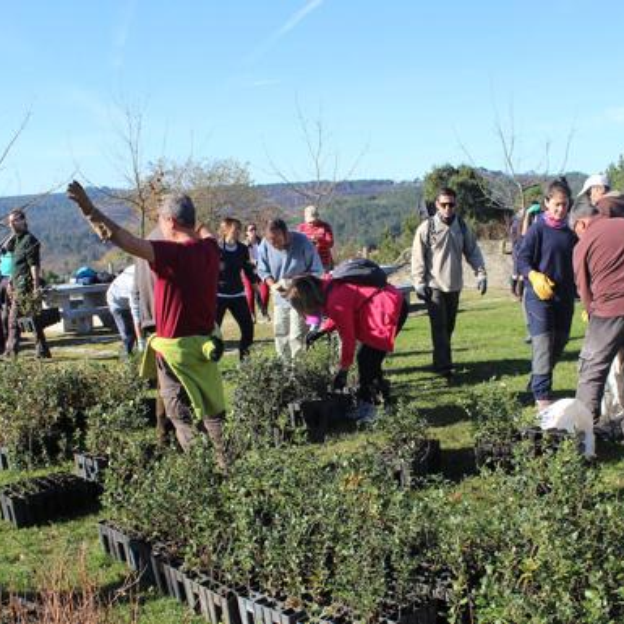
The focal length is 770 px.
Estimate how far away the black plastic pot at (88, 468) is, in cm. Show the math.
Endpoints: (74, 466), (107, 466)
Actual size ≈ 22.7 cm
Apparent size = 107 - 74 = 33 px
Distance = focal length · actual size / apparent size = 770 · 22.7 / 33 = 529.7 cm
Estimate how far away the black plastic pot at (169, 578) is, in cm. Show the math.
Endpoints: (160, 549), (179, 601)
Actual size ≈ 26.5 cm
Apparent size = √((179 - 160)² + (601 - 549)²) = 55 px
Distance = focal length · actual size / apparent size = 770 · 26.5 / 55 = 371.0 cm
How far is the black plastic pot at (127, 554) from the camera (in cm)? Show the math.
Endpoints: (99, 524), (152, 569)
Actual size ≈ 35.6 cm
Apparent size = √((152 - 99)² + (569 - 524)²) = 70 px
Distance = focal length · actual size / apparent size = 770 · 35.6 / 70 = 391.6 cm
